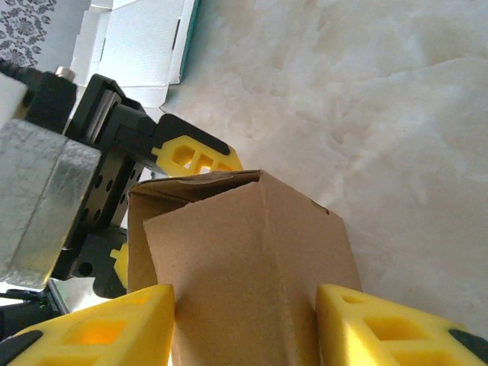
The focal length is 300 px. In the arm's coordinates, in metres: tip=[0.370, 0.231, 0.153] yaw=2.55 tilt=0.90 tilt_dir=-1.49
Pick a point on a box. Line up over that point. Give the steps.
Box: pixel (244, 245)
Where the gripper would land: (246, 299)
Gap right in the image ≈ 0.006 m
Gap up in the image ≈ 0.017 m
Image right, in the arm's axes = (cos(yaw), sin(yaw)) = (cos(2.55), sin(2.55)) = (-0.830, 0.558)
Image up, in the arm's axes = (-sin(yaw), cos(yaw)) = (-0.558, -0.830)
Move = gap right × image right + gap up × image up = 0.006 × (-0.830, 0.558) + 0.017 × (-0.558, -0.830) = (-0.014, -0.011) m
Target = tip + move = (0.370, 0.231) + (-0.014, -0.011) = (0.356, 0.220) m
Distance to move = √((-0.014)² + (-0.011)²) = 0.018 m
Already lined up (within 0.02 m)? 0.018 < 0.02, so yes
